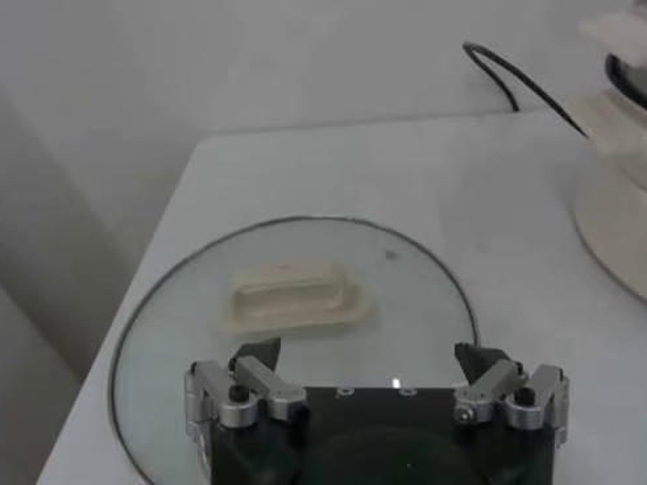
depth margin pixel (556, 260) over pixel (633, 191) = 6.7 cm.
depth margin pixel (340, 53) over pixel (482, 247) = 14.6 cm.
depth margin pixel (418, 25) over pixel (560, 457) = 27.5 cm.
